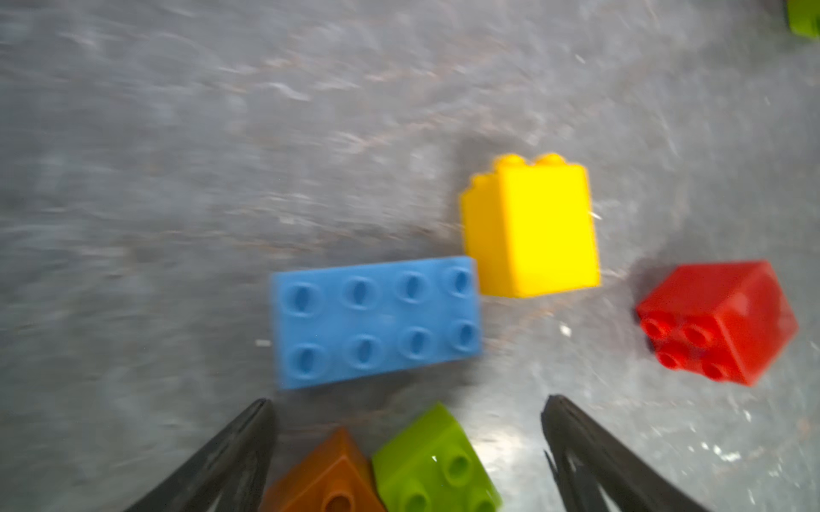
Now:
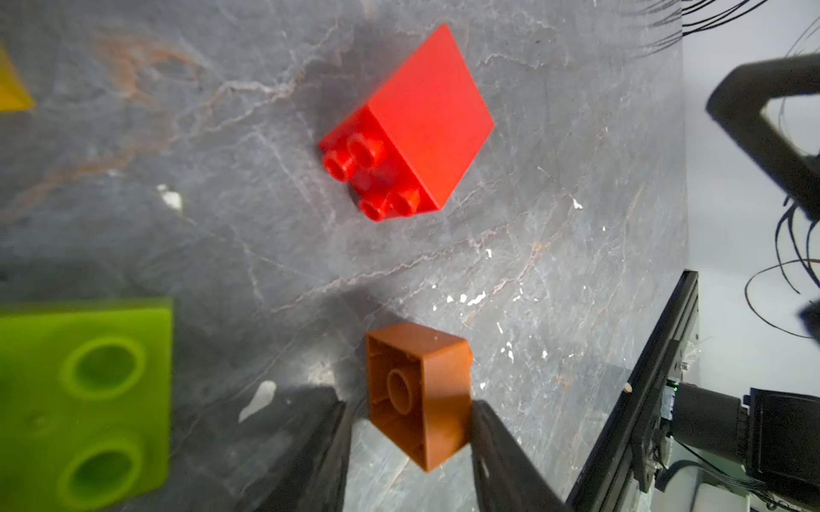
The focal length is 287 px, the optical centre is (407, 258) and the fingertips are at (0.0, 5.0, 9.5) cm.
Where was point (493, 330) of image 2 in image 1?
[744, 496]
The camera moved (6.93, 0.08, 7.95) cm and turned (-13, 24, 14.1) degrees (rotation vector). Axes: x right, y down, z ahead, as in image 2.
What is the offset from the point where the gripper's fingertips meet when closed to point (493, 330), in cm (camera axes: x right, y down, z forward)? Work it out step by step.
In image 1: (744, 496)
Lens distortion: small
With the camera's turn undone = (744, 496) rotated by (13, -24, -14.1) degrees = (550, 311)
Shift in x = 550 - 493 = 57 px
Pixels from centre = 550 - 407 = 143 px
Depth = (focal length × move right - pixels from centre × move ahead) / shift = (287 × 6.93 - 143 × 7.95) / 57 = (1988.91 - 1136.85) / 57 = 852.06 / 57 = 14.9 cm
Right of the camera ≈ 4.5 cm
Down from the camera ≈ 3.5 cm
From the fingertips = (right, down, depth) - fingertips = (4.5, 3.5, 14.9) - (0.0, 5.0, 9.5) = (4.5, -1.5, 5.4) cm
Between the fingers? no
